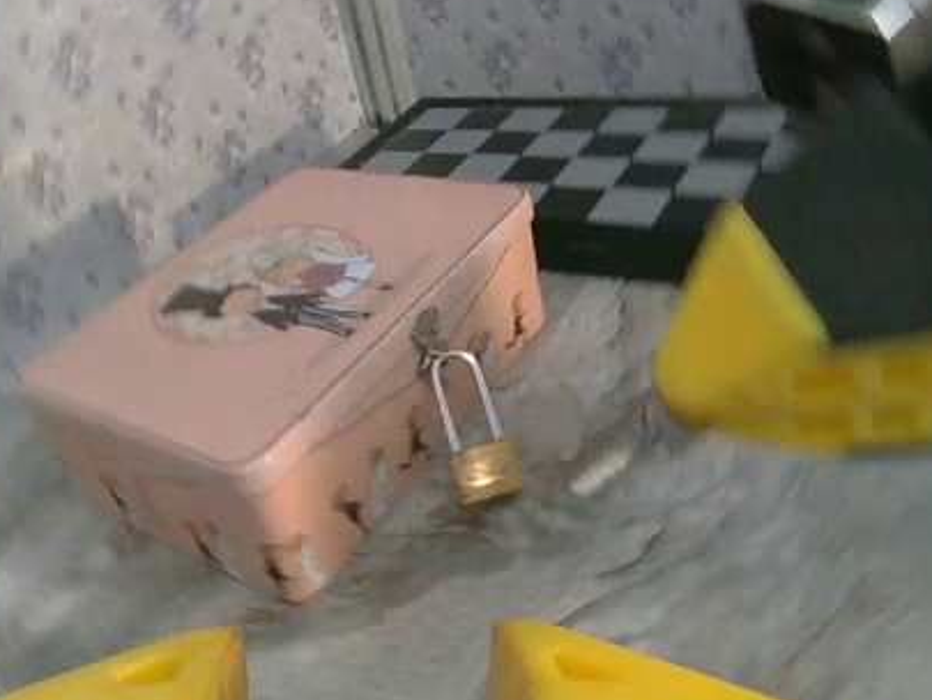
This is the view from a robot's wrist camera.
Prompt: If a tool sits on the right side of the padlock in the camera's view and pushes it sideways, will the padlock move away from the gripper?
Response: no

Prompt: Were the padlock dragged directly toward the gripper, would it drift left or right in this view?
Response: left

